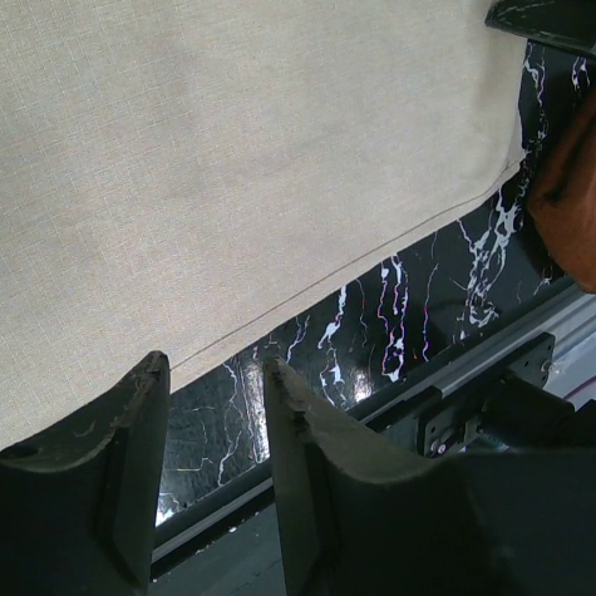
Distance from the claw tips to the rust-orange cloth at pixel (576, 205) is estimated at 374 mm.
